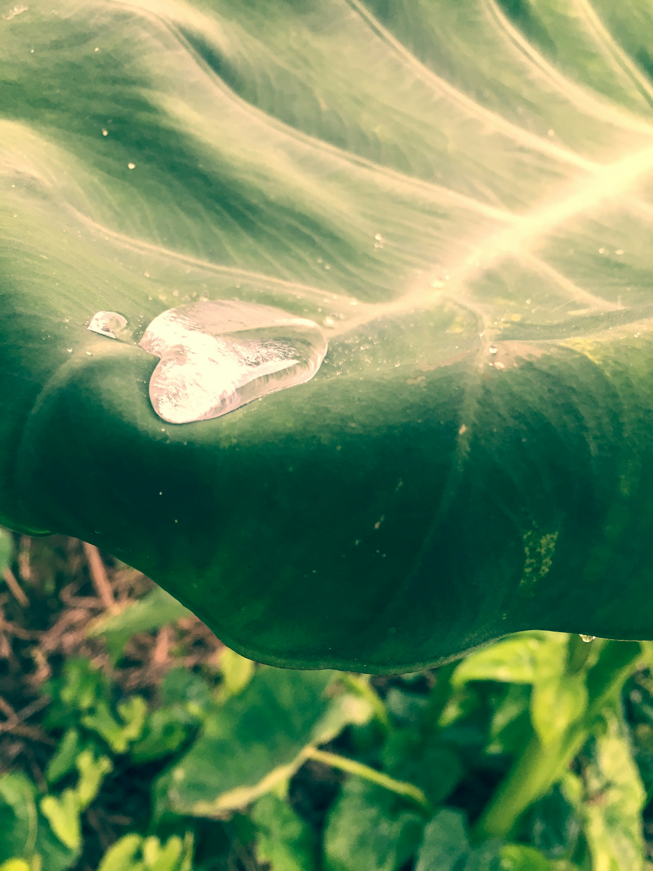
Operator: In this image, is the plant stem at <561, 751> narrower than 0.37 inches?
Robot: nope
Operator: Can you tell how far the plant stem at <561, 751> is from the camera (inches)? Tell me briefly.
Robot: I'd estimate 15.7 inches.
